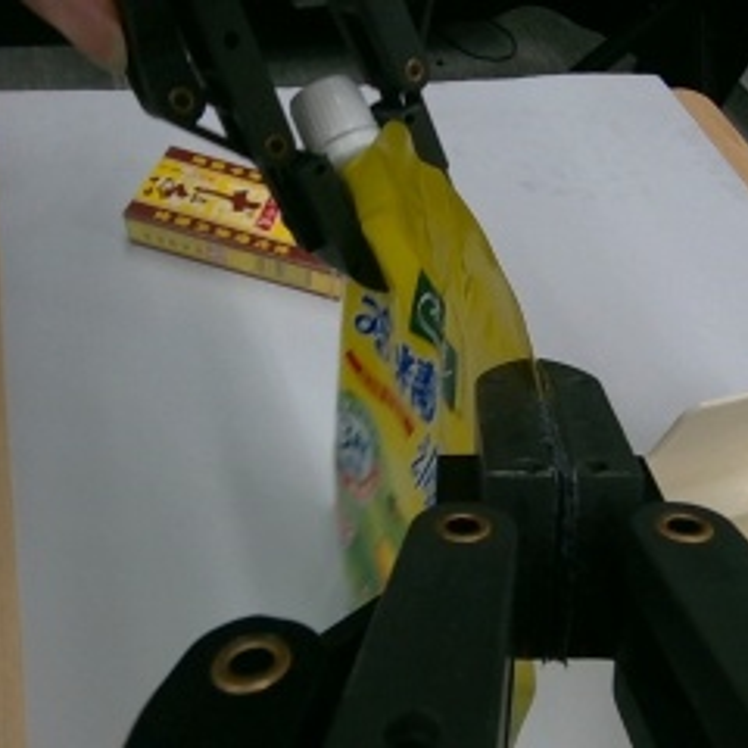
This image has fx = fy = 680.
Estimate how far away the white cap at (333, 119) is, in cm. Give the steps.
Actual size ≈ 2.2 cm
Edge pixels: (314, 81), (352, 157)
Size in the image = √((352 − 314)² + (157 − 81)²) = 85 px
Distance from the camera = focal length × actual size / size in the image = 680 × 2.2 / 85 = 17.6 cm
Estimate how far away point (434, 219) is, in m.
0.144
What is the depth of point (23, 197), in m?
0.373
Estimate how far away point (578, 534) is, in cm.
8.1
